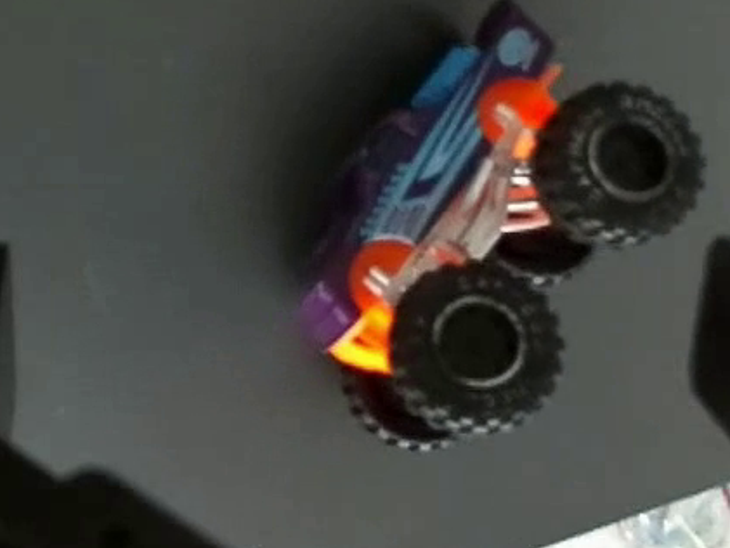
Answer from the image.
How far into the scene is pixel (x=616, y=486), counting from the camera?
About 31 cm
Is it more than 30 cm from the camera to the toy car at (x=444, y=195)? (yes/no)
No
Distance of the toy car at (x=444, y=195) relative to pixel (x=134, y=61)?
About 6 cm
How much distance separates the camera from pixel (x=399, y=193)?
About 22 cm
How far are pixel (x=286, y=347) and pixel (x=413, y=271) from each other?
About 4 cm
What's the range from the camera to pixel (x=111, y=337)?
About 22 cm
